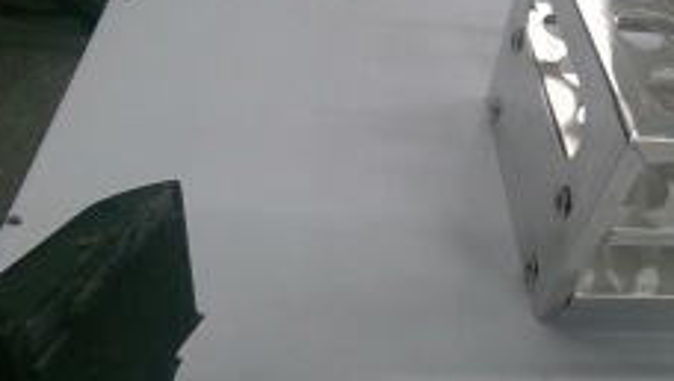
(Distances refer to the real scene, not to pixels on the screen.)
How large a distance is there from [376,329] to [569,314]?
2.25 inches

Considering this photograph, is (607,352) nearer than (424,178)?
Yes

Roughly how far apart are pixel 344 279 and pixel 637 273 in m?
0.082

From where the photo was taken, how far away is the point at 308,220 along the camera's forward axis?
0.668 ft

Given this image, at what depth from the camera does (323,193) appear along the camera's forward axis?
0.212m

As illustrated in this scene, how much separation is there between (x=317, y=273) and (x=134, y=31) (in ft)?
0.458

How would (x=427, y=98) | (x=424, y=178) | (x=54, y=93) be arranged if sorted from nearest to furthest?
(x=424, y=178), (x=427, y=98), (x=54, y=93)

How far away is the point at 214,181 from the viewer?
21.4cm

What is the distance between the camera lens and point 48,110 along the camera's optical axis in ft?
4.090

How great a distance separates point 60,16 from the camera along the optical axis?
57.22 inches

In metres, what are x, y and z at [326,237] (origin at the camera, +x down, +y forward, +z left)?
(0.015, 0.199, 0.002)

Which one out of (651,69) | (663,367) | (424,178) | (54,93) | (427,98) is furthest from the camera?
(54,93)

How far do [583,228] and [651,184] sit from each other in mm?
19

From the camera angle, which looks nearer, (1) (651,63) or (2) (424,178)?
(1) (651,63)

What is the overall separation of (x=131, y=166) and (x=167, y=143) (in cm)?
1.5

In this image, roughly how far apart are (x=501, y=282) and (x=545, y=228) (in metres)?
0.024

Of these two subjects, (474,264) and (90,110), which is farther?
(90,110)

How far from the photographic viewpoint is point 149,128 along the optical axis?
23.0 centimetres

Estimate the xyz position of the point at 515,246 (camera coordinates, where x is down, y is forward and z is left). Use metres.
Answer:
(0.018, 0.199, -0.057)

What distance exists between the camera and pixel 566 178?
0.531 ft

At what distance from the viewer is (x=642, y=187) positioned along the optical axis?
0.146 meters

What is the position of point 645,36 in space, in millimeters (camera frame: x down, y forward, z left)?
(-38, 151, -77)

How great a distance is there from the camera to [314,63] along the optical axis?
0.258m
